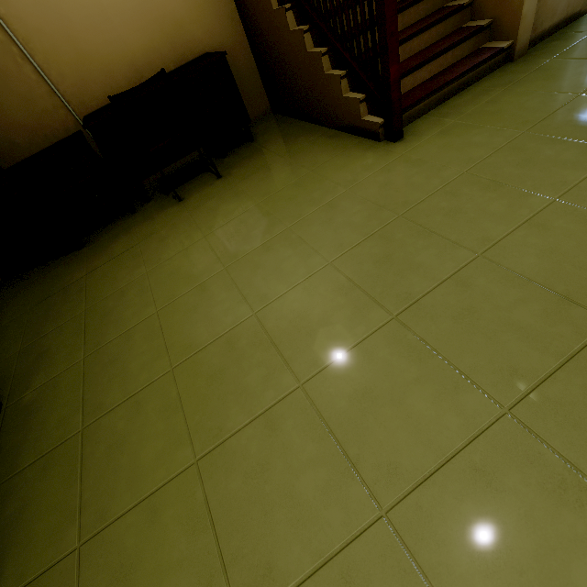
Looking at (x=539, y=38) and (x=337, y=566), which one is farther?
(x=539, y=38)

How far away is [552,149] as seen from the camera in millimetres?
1641

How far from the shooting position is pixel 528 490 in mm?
804

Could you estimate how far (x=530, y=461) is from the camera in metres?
0.84

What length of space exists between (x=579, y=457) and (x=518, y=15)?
3.13 meters

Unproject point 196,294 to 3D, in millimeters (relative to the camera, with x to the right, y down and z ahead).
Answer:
(-601, 9, 1822)

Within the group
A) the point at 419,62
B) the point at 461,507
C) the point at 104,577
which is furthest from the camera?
the point at 419,62

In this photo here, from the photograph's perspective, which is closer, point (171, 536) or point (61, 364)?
point (171, 536)

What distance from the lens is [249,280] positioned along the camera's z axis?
175 centimetres

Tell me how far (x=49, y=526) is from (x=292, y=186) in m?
2.32

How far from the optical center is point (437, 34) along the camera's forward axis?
2.48 meters

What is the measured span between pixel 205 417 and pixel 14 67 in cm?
342

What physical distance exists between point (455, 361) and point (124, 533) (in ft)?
4.46

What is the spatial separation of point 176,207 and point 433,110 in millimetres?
2367

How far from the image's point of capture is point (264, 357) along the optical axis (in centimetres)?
136

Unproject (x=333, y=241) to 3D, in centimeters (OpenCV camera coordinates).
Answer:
(24, -31, 173)

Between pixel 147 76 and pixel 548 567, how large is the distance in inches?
165

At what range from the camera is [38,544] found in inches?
44.8

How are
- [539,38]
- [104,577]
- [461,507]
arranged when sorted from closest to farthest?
[461,507] < [104,577] < [539,38]

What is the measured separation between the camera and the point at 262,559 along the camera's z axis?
89cm

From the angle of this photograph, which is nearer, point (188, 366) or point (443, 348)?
point (443, 348)

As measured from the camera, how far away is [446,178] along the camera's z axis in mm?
1773

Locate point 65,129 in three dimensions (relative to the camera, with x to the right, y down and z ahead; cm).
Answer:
(-224, -161, 288)
